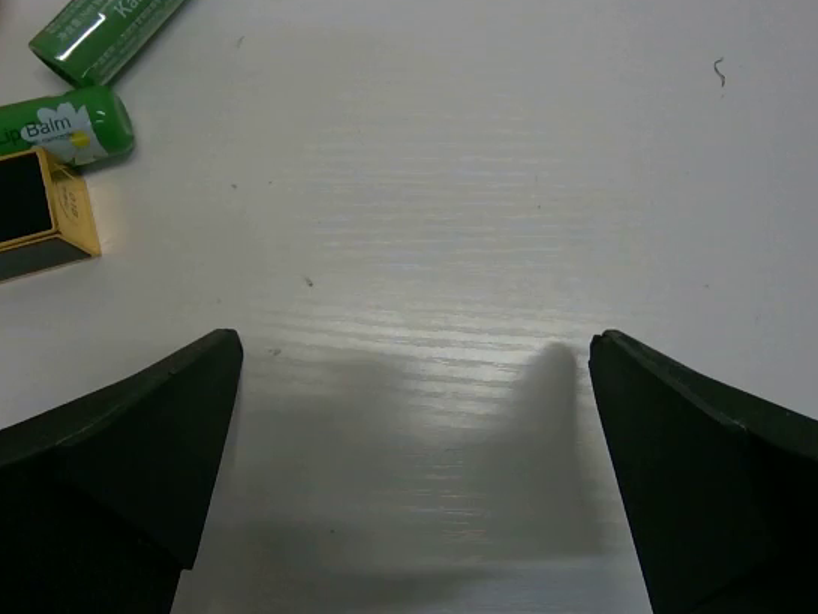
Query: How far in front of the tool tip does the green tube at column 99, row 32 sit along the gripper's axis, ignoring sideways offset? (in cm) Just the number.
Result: 6.4
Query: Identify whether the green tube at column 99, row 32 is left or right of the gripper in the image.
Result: left
